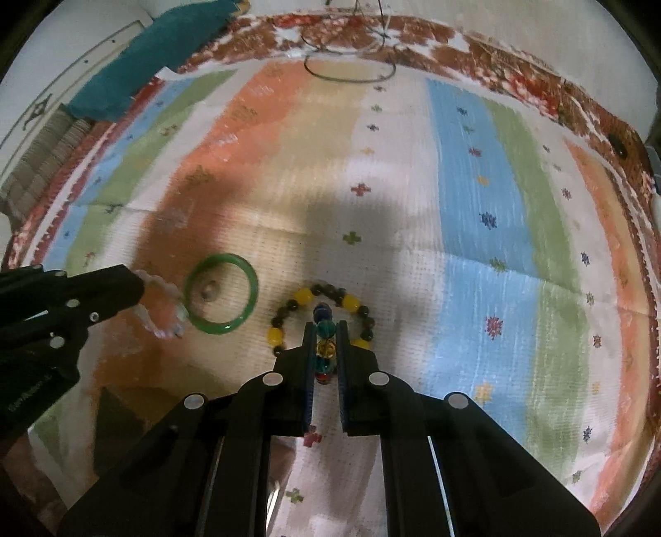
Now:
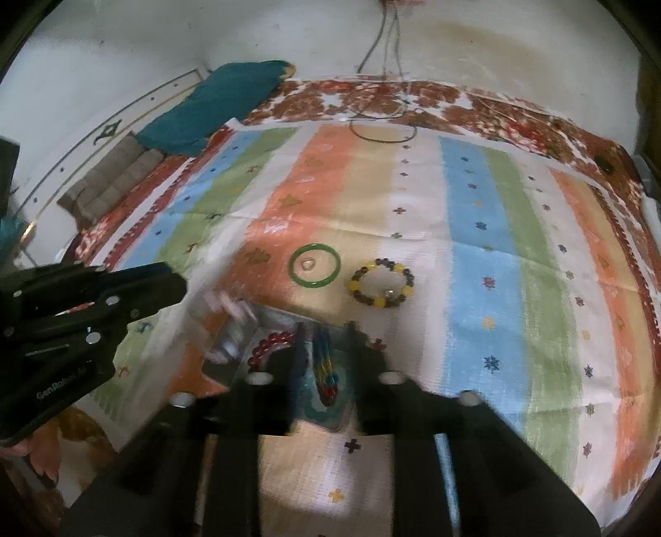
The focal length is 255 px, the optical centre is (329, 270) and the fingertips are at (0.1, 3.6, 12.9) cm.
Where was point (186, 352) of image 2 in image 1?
[93, 407]
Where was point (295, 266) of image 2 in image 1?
[192, 295]
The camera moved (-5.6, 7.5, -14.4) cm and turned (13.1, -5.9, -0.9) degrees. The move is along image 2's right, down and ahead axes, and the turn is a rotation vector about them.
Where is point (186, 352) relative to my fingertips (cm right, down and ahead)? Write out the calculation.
Match in image 1: (93, 407)
Lens distortion: too large to triangulate
Depth by eye ≈ 27.7 cm
Right of the camera ≈ -18.3 cm
Down from the camera ≈ 10.5 cm
From the fingertips = (right, down, depth) - fingertips = (-18.3, 10.5, 27.7) - (0.1, 3.6, 12.9) = (-18.4, 6.9, 14.8) cm
Would the fingertips close on that exact spot? no
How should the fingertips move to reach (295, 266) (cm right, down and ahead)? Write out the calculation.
Match in image 1: (192, 295)
Lens distortion: large, but it mostly cancels out here
Without the rotation = (192, 295) rotated by (-13.1, 5.9, 0.9) degrees = (218, 352)
Shift in y = 352 - 266 = 86 px
Pixels from centre = 352 - 270 = 82 px
Depth = (focal length · move down - pixels from centre · move ahead) / shift = (255 · 7.5 - 82 · (-14.4)) / 86 = (1912.5 - (-1180.8)) / 86 = 3093.3 / 86 = 36.0 cm
Right of the camera = (x - centre x) · depth / focal length = (295 - 329) · 36.0 / 255 = -4.8 cm
Down from the camera = (y - centre y) · depth / focal length = (266 - 270) · 36.0 / 255 = -0.6 cm
From the fingertips = (right, down, depth) - fingertips = (-4.8, -0.6, 36.0) - (0.1, 3.6, 12.9) = (-4.9, -4.2, 23.1) cm
Would the fingertips close on that exact spot? no
